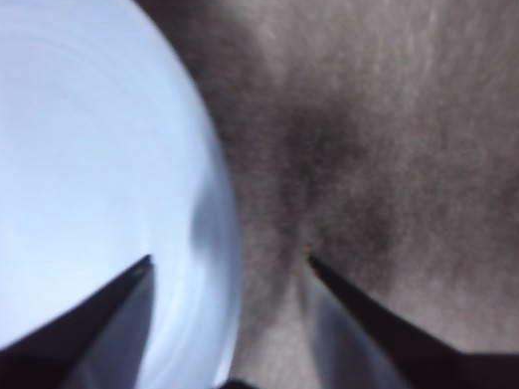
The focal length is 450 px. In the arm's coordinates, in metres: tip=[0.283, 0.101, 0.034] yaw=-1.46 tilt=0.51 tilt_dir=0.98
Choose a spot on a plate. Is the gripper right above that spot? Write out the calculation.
Plate: pixel (32, 171)
Spot straight below the gripper: (258, 268)
Gap right in the picture ≈ -0.087 m
Gap up in the picture ≈ 0.030 m
Picture right, in the arm's axes = (cos(yaw), sin(yaw)) = (cos(-1.46), sin(-1.46)) = (0.111, -0.994)
Picture up, in the arm's axes = (-sin(yaw), cos(yaw)) = (0.994, 0.111)
Move = gap right × picture right + gap up × picture up = -0.087 × (0.111, -0.994) + 0.030 × (0.994, 0.111) = (0.020, 0.090) m
Target = tip + move = (0.283, 0.101) + (0.020, 0.090) = (0.303, 0.191) m
Distance to move = √(0.020² + 0.090²) = 0.092 m
Lined up (within 0.02 m)? 0.092 ≥ 0.02, so no
